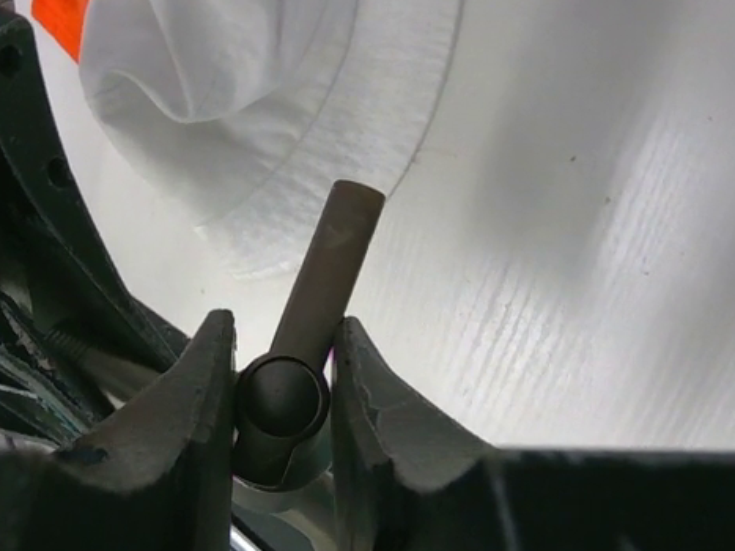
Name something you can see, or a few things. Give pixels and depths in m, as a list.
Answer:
- white hat (288, 43): 0.301 m
- bent spout pipe (325, 271): 0.149 m

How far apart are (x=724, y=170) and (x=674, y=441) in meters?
0.098

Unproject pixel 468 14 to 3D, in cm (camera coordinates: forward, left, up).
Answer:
(28.9, -4.2, 11.0)

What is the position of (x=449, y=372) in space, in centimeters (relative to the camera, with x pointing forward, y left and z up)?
(31.3, -3.5, -4.3)

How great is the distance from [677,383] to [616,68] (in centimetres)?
11.6

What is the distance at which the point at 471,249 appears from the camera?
30.0cm

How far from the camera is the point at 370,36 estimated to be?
12.20 inches

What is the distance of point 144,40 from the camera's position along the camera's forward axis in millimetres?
289

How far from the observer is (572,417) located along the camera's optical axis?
282 mm

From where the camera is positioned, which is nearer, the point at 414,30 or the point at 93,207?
the point at 414,30

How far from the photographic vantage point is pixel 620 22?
0.255m

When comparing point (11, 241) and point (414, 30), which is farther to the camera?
point (414, 30)

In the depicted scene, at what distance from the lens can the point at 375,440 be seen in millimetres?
83

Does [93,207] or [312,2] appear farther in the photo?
[93,207]

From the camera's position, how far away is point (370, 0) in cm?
30.7

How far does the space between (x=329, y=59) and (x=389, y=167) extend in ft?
0.193

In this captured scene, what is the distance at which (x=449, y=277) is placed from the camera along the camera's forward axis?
0.307 meters

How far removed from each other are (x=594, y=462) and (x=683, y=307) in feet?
0.786
